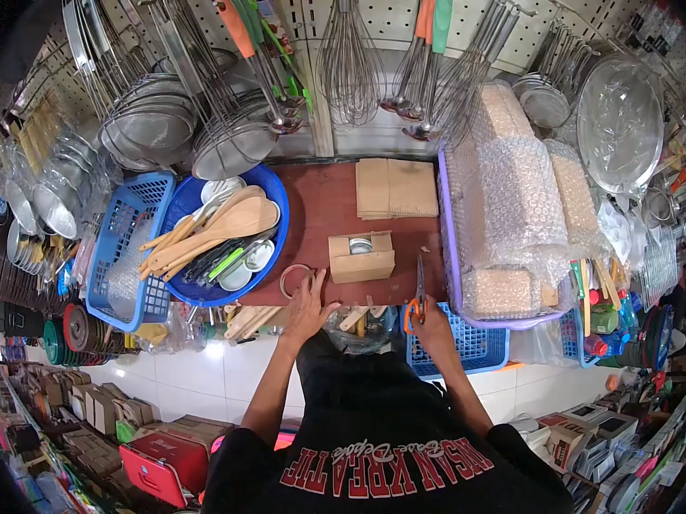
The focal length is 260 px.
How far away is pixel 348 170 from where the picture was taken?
2.337 ft

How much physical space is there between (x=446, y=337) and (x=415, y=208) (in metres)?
0.327

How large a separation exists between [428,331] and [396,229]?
0.944 ft

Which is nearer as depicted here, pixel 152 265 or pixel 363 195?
pixel 152 265

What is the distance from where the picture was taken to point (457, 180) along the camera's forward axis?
1.640 feet

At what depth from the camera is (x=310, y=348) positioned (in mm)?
763

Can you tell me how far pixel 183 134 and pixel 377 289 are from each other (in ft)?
1.684

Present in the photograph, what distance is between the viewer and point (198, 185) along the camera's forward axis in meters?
0.584

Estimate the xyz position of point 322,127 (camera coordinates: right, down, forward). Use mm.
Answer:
(-51, -308, 574)

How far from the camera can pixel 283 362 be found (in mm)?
469

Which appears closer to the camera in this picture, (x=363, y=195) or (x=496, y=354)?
(x=363, y=195)

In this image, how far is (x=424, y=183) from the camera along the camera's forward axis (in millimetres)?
651

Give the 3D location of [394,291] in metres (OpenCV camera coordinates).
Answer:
(0.118, 0.080, 0.602)

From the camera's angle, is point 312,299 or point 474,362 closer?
point 312,299

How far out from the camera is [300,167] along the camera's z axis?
2.354 feet

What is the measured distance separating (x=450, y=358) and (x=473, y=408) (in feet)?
0.362

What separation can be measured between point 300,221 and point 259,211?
0.120m

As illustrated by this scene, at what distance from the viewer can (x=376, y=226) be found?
667 millimetres

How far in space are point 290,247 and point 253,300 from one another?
165 mm

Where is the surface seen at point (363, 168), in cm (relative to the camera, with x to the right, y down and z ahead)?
(5.3, -23.6, 67.6)

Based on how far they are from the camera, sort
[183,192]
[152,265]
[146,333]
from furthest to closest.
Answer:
[146,333] > [183,192] > [152,265]

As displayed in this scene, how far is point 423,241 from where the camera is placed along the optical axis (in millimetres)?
645

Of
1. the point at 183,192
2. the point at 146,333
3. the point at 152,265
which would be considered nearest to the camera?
the point at 152,265
